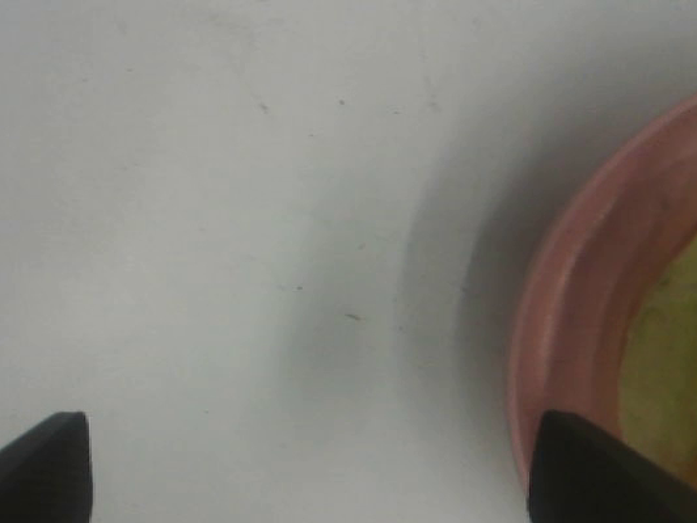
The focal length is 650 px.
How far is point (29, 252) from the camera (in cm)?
23.9
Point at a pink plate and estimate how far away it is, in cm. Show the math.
Position in the image: (646, 202)
Edge pixels: (519, 468), (693, 97)
Size in the image = sqrt((693 - 519)**2 + (468 - 97)**2) = 410 px
Physical size ~ 13.5 cm
Depth = focal length * physical size / size in the image = 650 * 13.5 / 410 = 21.4 cm
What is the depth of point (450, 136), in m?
0.235
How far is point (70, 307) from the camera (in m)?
0.241
